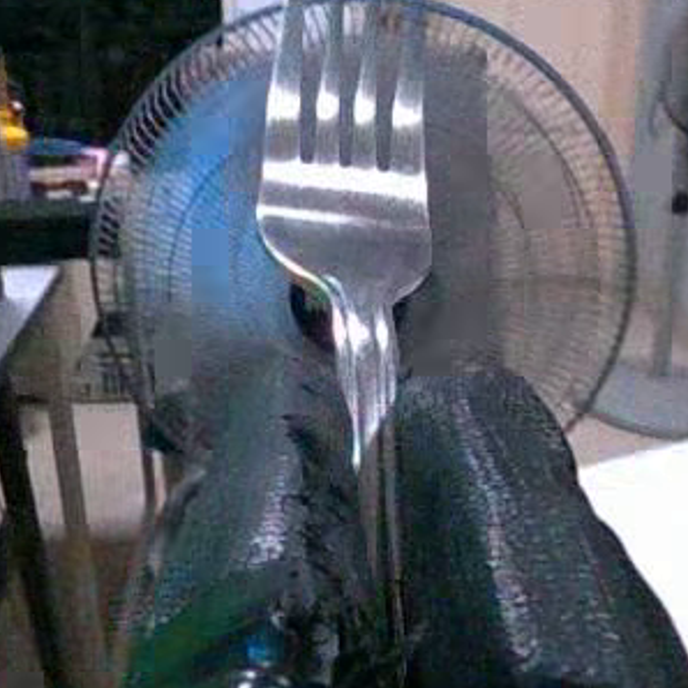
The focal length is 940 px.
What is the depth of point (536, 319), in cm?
76.0
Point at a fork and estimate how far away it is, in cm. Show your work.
Position in the image: (345, 225)
Endpoints: (256, 203), (425, 199)
Size in the image = √((425 − 256)² + (203 − 199)²) = 169 px
True size ≈ 2.2 cm
Distance from the camera = focal length × true size ÷ size in the image = 940 × 2.2 ÷ 169 = 12.2 cm
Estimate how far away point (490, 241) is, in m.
0.739
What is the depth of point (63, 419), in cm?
95.7
